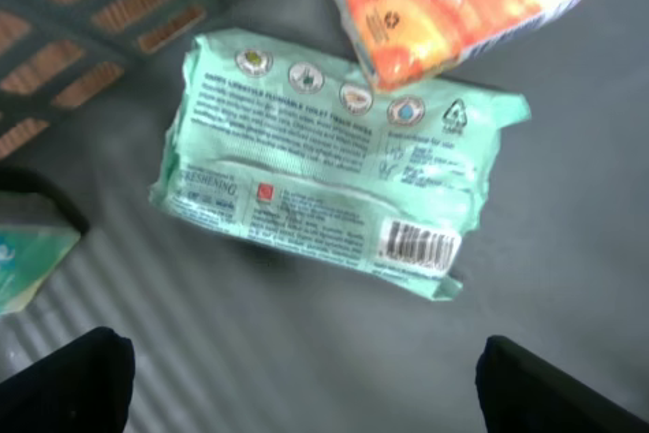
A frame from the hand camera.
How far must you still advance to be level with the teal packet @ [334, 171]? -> approximately 7.4 cm
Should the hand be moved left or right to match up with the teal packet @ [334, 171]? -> right
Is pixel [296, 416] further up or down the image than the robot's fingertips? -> down
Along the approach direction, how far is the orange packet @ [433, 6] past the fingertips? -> approximately 8.2 cm
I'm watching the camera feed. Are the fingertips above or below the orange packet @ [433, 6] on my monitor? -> below
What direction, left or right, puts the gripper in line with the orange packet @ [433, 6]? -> right
